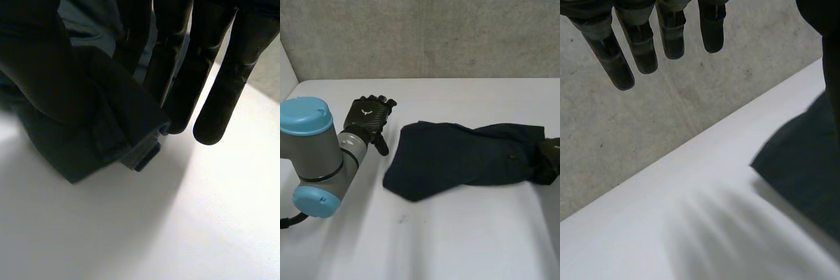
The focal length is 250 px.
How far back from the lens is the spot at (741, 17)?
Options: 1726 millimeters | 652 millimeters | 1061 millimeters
652 millimeters
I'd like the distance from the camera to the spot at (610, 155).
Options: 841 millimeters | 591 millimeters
591 millimeters
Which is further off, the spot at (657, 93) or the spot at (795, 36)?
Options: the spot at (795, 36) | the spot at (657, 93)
the spot at (795, 36)
